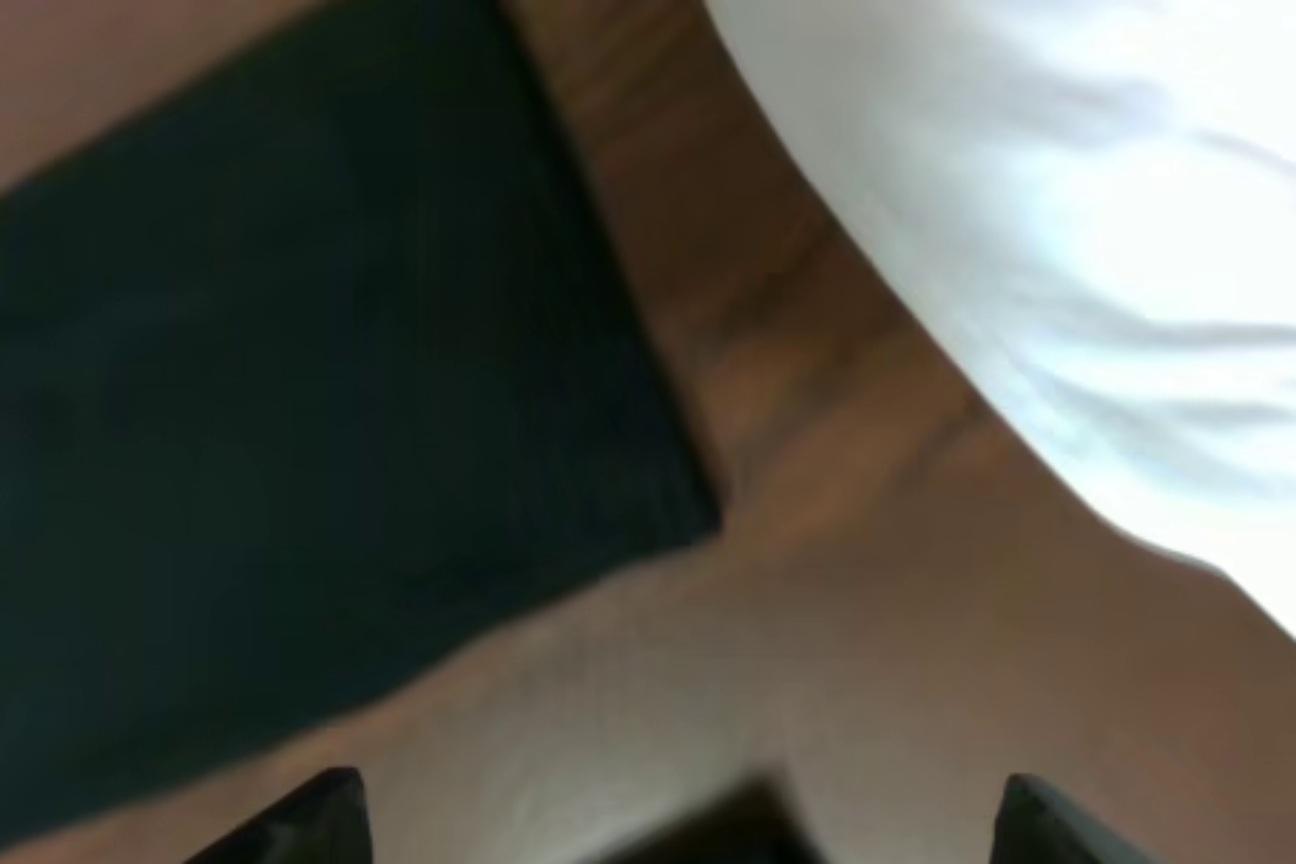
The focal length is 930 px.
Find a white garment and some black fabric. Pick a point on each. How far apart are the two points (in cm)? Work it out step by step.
White garment: pixel (1217, 211), depth ≈ 16.0 cm
Black fabric: pixel (231, 424), depth ≈ 18.8 cm
Gap across the image ≈ 18.9 cm
Depth gap = 18.8 − 16.0 = 2.8 cm
Straight-line distance = √(gap across the image² + depth gap²) = √(18.9² + 2.8²) = 19.1 cm
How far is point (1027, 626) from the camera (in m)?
0.174
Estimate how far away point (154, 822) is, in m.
0.197
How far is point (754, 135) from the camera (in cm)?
17.2
